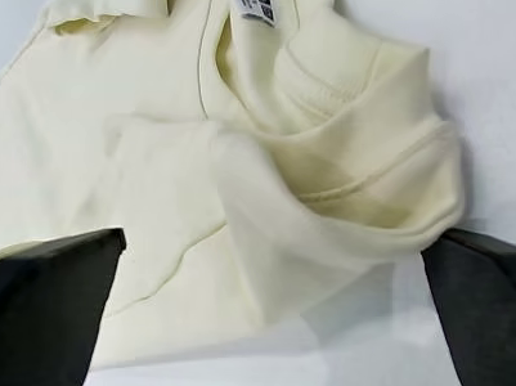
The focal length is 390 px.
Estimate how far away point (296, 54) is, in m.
0.120
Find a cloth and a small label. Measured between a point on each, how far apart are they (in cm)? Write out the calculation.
Cloth: at (189, 103), depth ≈ 16.1 cm
Small label: at (255, 4), depth ≈ 13.1 cm
Gap across the image ≈ 3.8 cm
Depth gap = 16.1 − 13.1 = 3.0 cm
Distance = √(gap across the image² + depth gap²) = √(3.8² + 3.0²) = 4.8 cm
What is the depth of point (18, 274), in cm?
6.4
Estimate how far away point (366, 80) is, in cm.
10.2
